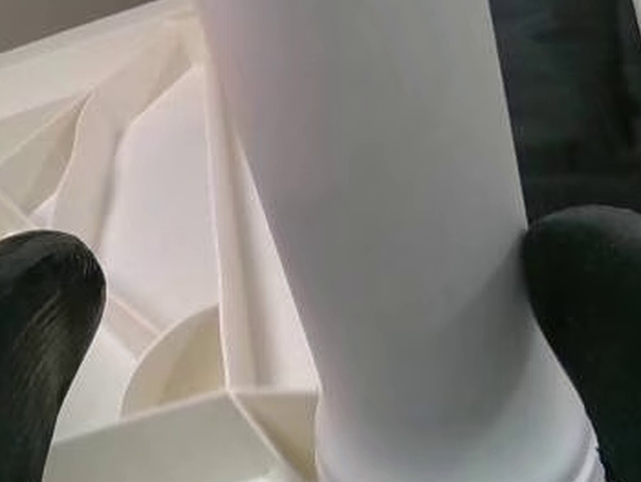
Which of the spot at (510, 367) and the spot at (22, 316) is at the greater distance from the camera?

the spot at (510, 367)

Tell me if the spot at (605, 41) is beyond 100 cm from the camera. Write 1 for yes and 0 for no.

0

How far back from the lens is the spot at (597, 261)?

8.6 cm

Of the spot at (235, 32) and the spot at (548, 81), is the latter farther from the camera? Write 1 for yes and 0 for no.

1

